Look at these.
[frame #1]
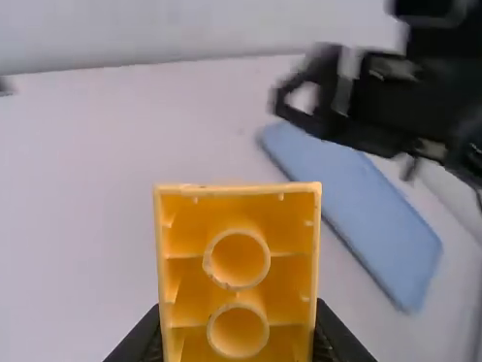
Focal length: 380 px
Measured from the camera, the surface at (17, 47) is 44.3 centimetres away.
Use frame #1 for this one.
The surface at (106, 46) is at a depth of 53.8 centimetres.
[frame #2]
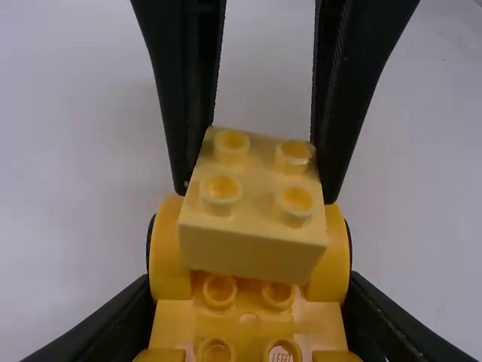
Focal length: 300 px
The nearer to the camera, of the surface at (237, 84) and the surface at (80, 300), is the surface at (80, 300).
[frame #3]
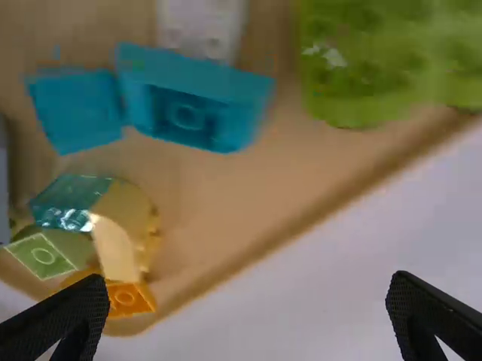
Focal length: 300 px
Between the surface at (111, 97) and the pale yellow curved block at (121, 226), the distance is 6.2 centimetres.
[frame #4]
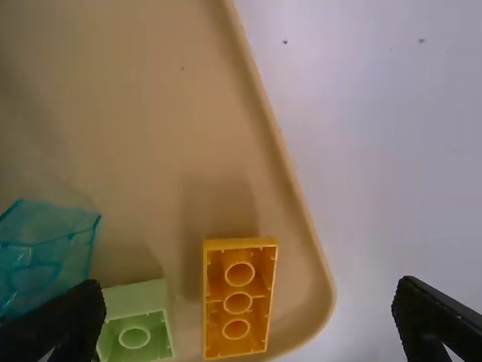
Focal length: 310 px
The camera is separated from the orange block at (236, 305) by 13.7 centimetres.
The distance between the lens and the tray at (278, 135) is 13.3 centimetres.
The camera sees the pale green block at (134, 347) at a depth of 13.3 centimetres.
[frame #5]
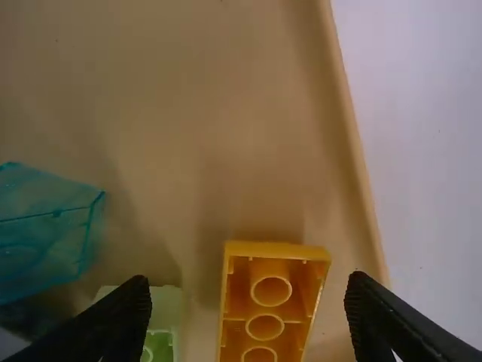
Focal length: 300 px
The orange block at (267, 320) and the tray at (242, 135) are 6.3 centimetres apart.
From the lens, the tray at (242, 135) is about 9.5 centimetres away.
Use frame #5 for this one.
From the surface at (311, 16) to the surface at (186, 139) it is 5.1 centimetres.
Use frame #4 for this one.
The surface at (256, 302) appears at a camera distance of 14.2 centimetres.
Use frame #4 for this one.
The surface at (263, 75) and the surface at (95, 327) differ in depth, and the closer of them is the surface at (95, 327).
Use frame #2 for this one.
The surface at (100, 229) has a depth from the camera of 11.4 centimetres.
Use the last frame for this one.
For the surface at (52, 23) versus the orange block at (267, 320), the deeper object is the orange block at (267, 320).
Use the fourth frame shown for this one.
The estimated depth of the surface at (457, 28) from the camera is 13.0 centimetres.
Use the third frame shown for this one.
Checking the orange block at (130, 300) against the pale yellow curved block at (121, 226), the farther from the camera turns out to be the orange block.
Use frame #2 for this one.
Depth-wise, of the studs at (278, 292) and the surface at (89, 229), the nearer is the studs at (278, 292).
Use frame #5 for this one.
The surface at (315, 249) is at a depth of 9.0 centimetres.
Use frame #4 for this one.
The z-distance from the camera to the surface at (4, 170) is 11.9 centimetres.
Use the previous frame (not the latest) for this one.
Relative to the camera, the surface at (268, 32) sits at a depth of 11.8 centimetres.
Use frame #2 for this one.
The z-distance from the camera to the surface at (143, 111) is 15.6 centimetres.
